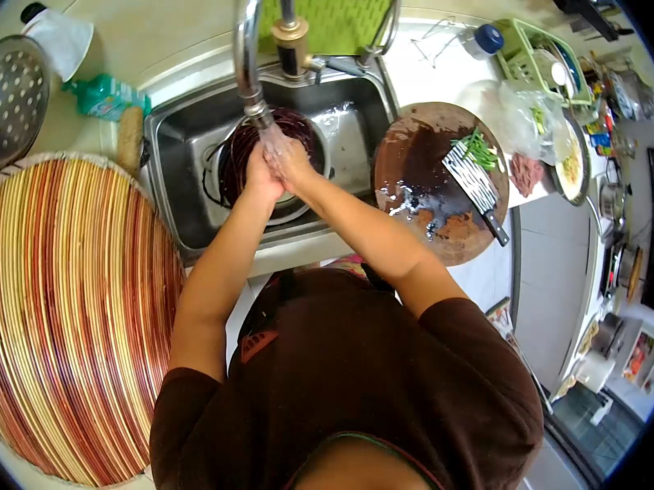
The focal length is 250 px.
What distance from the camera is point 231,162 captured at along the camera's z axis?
61.1cm

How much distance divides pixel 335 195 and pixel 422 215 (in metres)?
0.244

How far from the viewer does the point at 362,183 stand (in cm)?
71.9

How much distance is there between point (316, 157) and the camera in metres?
0.648

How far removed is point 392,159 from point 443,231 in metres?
0.200

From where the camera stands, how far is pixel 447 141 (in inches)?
19.24

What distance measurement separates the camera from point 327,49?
432mm

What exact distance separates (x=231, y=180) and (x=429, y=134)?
50.6cm

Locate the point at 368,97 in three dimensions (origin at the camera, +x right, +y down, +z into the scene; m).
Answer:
(0.130, -0.430, 0.640)

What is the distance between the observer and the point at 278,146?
1.322ft

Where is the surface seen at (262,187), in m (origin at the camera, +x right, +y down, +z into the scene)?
(-0.106, -0.094, 0.397)

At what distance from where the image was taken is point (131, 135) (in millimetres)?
381

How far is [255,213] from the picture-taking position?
15.16 inches

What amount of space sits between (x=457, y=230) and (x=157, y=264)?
678mm

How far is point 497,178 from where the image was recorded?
513mm

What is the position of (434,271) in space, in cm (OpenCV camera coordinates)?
(14.0, 3.6, 30.5)

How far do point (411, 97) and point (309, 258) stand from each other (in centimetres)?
45.8
